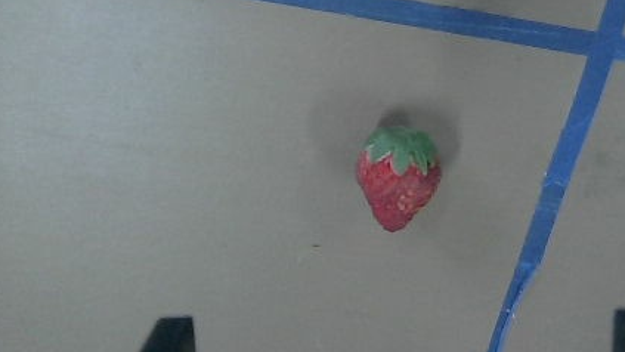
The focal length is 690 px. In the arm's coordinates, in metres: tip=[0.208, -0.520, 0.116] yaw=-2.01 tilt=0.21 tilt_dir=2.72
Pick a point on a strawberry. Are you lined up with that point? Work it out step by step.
Strawberry: at (396, 169)
Going straight down, the gripper lands at: (381, 161)
Error right in the image ≈ 0.005 m
Error up in the image ≈ -0.002 m
Image right, in the arm's axes = (cos(yaw), sin(yaw)) = (cos(-2.01), sin(-2.01)) = (-0.425, -0.905)
Image up, in the arm's axes = (-sin(yaw), cos(yaw)) = (0.905, -0.425)
Move = error right · image right + error up · image up = 0.005 · (-0.425, -0.905) + (-0.002) · (0.905, -0.425) = (-0.004, -0.004) m
New position = tip + move = (0.208, -0.520) + (-0.004, -0.004) = (0.204, -0.524) m
Length of the move = √((-0.004)² + (-0.004)²) = 0.006 m
Lined up (within 0.02 m)? 0.006 < 0.02, so yes
